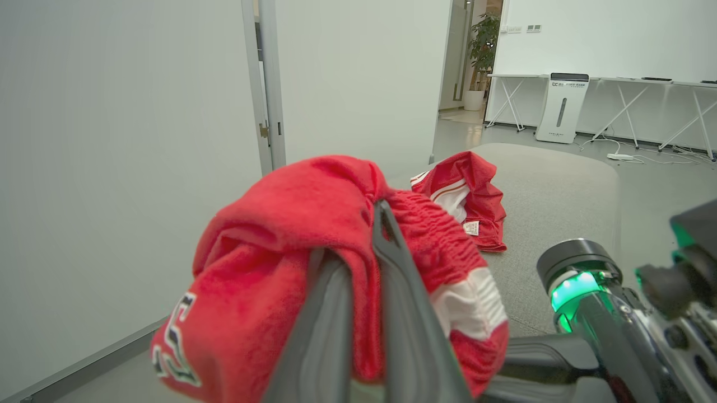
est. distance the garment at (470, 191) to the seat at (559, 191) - 14.5 inches
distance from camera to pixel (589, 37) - 108.8 inches
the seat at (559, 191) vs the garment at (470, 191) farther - the seat
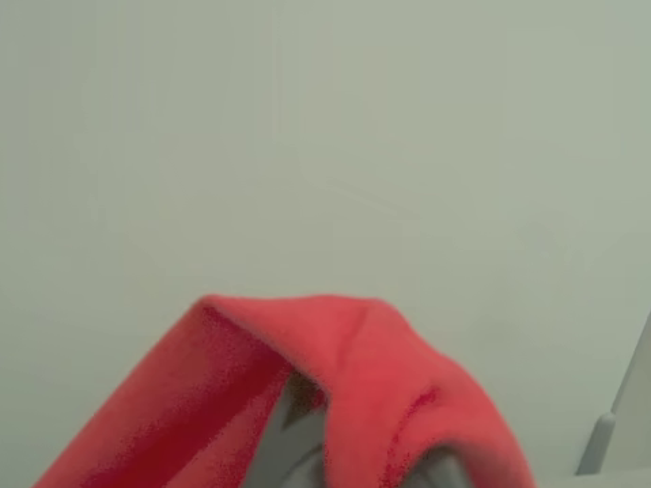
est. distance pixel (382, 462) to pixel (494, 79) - 28.1 inches
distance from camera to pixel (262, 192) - 25.8 inches
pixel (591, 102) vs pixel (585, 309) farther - pixel (585, 309)
